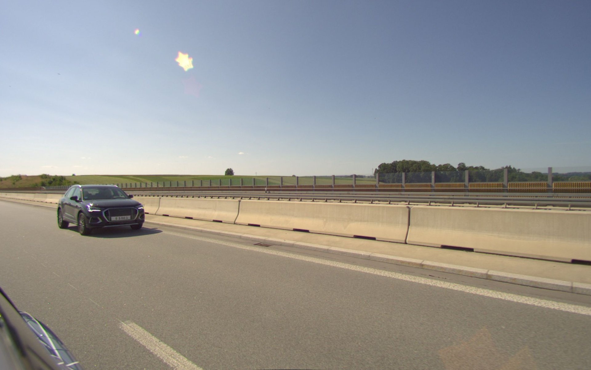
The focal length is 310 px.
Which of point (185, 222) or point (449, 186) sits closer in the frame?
point (185, 222)

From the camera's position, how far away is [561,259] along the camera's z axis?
16.6 feet

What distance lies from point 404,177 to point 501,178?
5698 mm

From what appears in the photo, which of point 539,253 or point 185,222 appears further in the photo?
point 185,222

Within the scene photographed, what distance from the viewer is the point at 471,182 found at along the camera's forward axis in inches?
745

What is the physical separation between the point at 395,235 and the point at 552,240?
8.91 feet

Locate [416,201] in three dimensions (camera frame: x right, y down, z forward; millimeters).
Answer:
(8094, 1065, 19705)

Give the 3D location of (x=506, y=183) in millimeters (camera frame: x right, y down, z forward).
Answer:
(12511, -8, 17787)

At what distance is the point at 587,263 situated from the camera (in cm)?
490

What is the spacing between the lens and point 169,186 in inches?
1735

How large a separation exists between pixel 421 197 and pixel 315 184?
31.8 feet

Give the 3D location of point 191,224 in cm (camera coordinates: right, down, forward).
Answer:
(-369, 146, 1142)

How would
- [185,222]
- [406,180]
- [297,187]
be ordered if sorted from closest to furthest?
[185,222], [406,180], [297,187]

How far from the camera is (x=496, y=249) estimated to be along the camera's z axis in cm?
564

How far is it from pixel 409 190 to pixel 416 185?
0.57m

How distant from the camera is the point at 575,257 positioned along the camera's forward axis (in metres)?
4.95

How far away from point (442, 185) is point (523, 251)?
15776mm

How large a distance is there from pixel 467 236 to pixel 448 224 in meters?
0.44

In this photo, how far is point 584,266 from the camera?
477 cm

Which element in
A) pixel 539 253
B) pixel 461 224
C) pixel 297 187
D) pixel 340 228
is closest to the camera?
pixel 539 253

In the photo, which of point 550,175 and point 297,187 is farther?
point 297,187

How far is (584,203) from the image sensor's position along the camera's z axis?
574 inches

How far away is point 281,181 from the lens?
97.2ft
